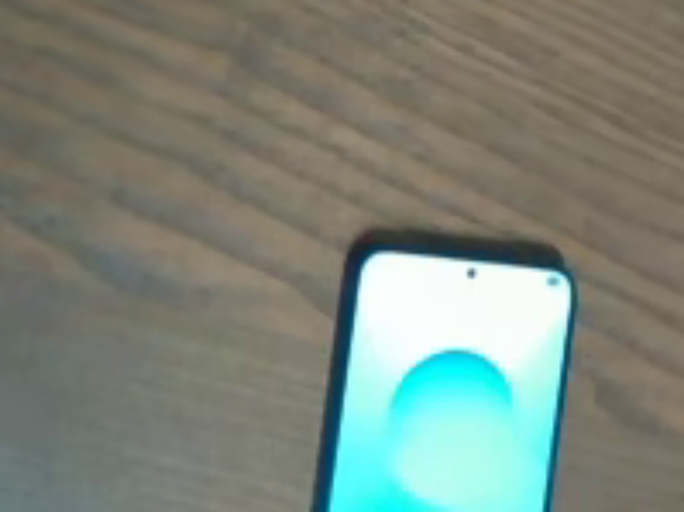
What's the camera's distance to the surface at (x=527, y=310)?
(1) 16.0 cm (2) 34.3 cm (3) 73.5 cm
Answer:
(2)
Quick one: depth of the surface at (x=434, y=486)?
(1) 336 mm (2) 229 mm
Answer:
(1)
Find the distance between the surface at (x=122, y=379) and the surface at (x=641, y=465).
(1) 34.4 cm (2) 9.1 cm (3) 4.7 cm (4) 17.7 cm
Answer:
(4)
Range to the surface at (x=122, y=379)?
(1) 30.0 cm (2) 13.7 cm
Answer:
(1)
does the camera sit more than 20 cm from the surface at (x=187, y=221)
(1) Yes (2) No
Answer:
(1)
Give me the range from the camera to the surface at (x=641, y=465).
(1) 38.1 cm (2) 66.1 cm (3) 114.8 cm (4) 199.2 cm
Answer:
(1)
